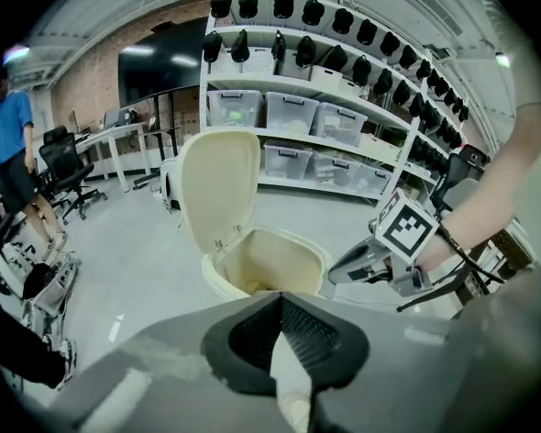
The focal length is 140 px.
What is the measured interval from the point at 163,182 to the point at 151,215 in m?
0.334

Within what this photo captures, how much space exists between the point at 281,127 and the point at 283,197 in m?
0.655

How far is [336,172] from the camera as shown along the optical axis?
121.1 cm

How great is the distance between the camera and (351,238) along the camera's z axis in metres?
1.007

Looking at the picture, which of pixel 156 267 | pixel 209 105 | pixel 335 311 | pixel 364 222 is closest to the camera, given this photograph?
pixel 335 311

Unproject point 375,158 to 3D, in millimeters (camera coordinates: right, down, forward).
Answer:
(1026, -585, 1108)

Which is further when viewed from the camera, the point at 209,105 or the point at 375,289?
the point at 209,105

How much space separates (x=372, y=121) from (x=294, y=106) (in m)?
1.111

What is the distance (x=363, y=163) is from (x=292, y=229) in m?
0.974

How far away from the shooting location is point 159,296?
1.752 ft

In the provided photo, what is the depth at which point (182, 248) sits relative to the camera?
0.777 meters

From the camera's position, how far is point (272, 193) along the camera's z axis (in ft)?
4.691

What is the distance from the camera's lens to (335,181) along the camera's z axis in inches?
50.25

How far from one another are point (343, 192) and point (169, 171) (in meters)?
1.560

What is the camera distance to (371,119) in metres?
1.173

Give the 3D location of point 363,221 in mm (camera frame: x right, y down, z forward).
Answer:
(912, 45, 1200)

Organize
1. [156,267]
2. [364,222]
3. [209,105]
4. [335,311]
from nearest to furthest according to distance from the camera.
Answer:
1. [335,311]
2. [156,267]
3. [209,105]
4. [364,222]

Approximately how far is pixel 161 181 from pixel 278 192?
1066 mm

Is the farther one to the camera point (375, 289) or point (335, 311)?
point (375, 289)

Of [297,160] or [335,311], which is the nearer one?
[335,311]

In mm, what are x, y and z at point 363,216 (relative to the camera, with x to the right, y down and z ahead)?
(964, -10, 1270)

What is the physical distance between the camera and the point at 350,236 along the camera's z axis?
1030mm

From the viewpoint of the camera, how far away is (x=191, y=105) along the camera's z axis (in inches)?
51.71
